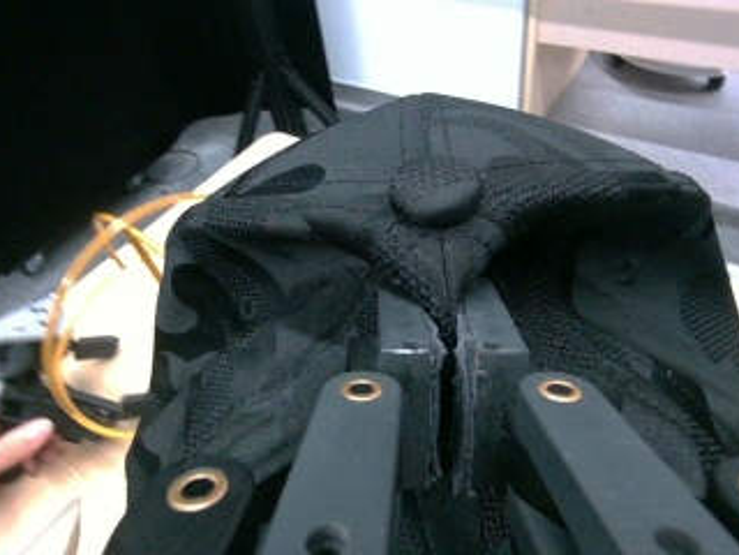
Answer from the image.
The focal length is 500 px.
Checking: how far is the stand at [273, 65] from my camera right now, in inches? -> I'd say 60.2 inches.
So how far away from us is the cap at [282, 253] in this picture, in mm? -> The cap at [282, 253] sits about 133 millimeters away.
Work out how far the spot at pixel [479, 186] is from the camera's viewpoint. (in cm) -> The camera is 11.3 centimeters from the spot at pixel [479, 186].
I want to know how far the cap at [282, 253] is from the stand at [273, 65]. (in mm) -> I'd say 1556 millimeters.
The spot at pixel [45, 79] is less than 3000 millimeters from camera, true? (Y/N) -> Y
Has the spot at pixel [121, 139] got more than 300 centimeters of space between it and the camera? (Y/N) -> N
